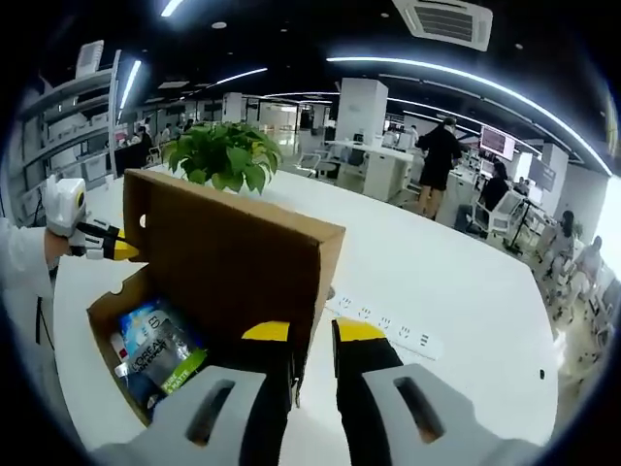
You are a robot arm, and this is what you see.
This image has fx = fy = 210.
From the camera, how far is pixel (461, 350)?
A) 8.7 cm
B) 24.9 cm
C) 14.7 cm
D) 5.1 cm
B
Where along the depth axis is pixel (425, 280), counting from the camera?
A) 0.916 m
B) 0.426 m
B
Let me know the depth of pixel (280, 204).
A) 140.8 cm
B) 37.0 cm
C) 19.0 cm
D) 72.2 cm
D
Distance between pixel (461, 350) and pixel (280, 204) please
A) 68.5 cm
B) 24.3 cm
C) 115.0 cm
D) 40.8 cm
A
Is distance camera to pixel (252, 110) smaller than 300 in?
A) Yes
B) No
A
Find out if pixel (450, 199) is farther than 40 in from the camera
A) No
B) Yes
B
